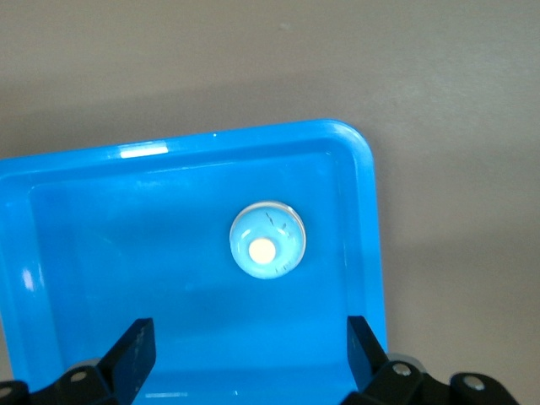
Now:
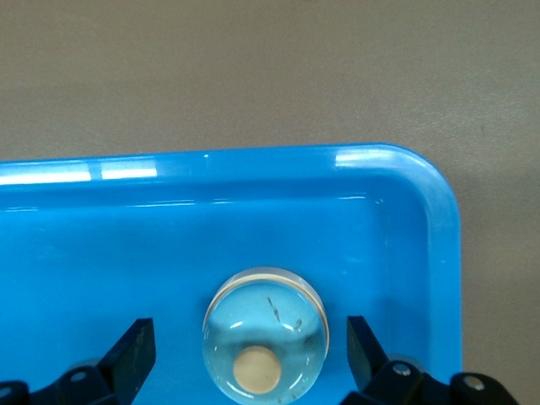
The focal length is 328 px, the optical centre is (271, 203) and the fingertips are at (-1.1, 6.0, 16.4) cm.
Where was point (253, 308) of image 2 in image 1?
[258, 218]
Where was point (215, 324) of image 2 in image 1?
[238, 229]
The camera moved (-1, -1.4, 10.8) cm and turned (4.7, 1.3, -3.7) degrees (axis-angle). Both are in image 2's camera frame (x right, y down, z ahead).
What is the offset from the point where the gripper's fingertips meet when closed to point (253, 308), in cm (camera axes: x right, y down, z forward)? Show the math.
In image 1: (258, 218)
Lens distortion: small
Corrected for the turn = (258, 218) rotated by (-4.7, -1.3, 3.7) degrees = (249, 244)
Parallax in y = 244 - 308 = -64 px
Pixels from centre = 244 - 203 = 41 px
Depth = (focal length * move down - pixels from centre * move ahead) / parallax = (328 * (-1.4) - 41 * 10.8) / (-64) = (-459.2 - 442.8) / (-64) = -902 / (-64) = 14.1 cm
Right of the camera = (x - centre x) * depth / focal length = (253 - 271) * 14.1 / 328 = -0.8 cm
Down from the camera = (y - centre y) * depth / focal length = (308 - 203) * 14.1 / 328 = 4.5 cm
Offset = (right, down, depth) - fingertips = (-0.8, 4.5, 14.1) - (-1.1, 6.0, 16.4) = (0.3, -1.5, -2.3) cm
Would closing now pinch that exact spot? maybe
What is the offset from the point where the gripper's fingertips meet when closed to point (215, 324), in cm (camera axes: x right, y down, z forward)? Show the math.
In image 1: (238, 229)
Lens distortion: small
Corrected for the turn = (238, 229) rotated by (-4.7, -1.3, 3.7) degrees = (228, 254)
Parallax in y = 254 - 324 = -70 px
Pixels from centre = 254 - 203 = 51 px
Depth = (focal length * move down - pixels from centre * move ahead) / parallax = (328 * (-1.4) - 51 * 10.8) / (-70) = (-459.2 - 550.8) / (-70) = -1010 / (-70) = 14.4 cm
Right of the camera = (x - centre x) * depth / focal length = (215 - 271) * 14.4 / 328 = -2.5 cm
Down from the camera = (y - centre y) * depth / focal length = (324 - 203) * 14.4 / 328 = 5.3 cm
Offset = (right, down, depth) - fingertips = (-2.5, 5.3, 14.4) - (-1.1, 6.0, 16.4) = (-1.4, -0.7, -2.0) cm
Would closing now pinch that exact spot? yes
